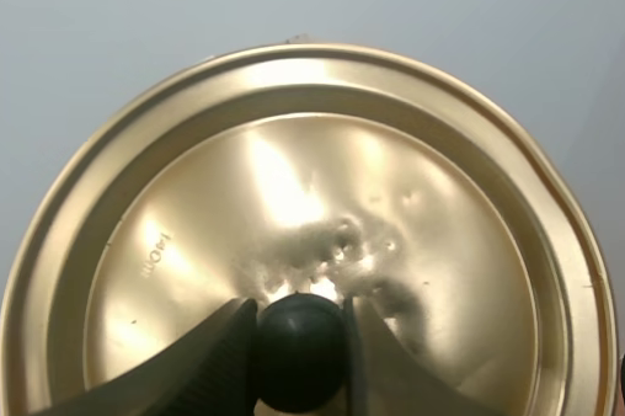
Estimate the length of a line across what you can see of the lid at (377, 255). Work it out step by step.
Real size: about 16.4 cm
Edge pixels: (35, 216), (606, 282)
Size in the image = sqrt((606 - 35)^2 + (282 - 216)^2) = 575 px
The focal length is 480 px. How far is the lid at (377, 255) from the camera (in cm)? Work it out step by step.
Distance from the camera = focal length * real size / size in the image = 480 * 16.4 / 575 = 13.7 cm
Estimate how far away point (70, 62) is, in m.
0.36
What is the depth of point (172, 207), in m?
0.15
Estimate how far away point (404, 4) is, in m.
0.41
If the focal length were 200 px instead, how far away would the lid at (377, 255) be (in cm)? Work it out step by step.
Distance from the camera = focal length * real size / size in the image = 200 * 16.4 / 575 = 5.7 cm
